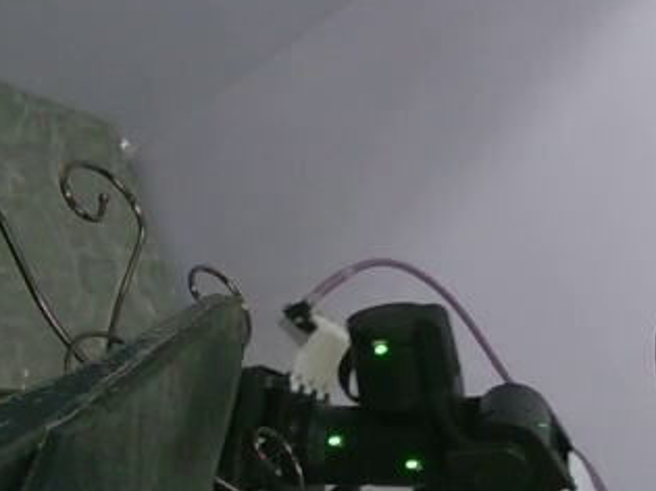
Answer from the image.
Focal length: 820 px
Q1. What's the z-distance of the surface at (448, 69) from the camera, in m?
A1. 1.018 m.

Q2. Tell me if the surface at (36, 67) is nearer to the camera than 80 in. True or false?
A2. True.

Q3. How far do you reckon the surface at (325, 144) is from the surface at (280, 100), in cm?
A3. 10.0 cm.

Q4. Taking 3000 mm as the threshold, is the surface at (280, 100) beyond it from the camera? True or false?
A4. False.

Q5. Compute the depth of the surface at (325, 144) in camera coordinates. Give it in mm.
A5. 1085 mm.

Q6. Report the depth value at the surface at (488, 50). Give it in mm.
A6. 995 mm.

